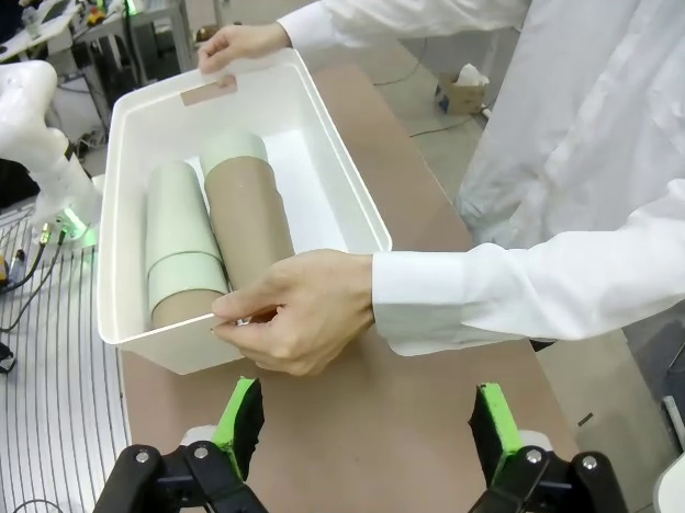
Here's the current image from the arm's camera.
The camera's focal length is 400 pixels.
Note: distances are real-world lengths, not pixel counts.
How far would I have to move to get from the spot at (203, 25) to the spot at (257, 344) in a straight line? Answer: 386.7 cm.
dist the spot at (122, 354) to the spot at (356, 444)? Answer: 36.8 cm.
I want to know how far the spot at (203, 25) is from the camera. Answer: 314.0 cm.
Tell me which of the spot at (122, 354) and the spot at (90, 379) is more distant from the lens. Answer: The spot at (90, 379).
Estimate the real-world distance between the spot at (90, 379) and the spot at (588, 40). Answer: 96.5 cm.
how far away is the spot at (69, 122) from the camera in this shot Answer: 204.6 cm.
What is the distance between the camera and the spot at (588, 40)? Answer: 35.6 cm.
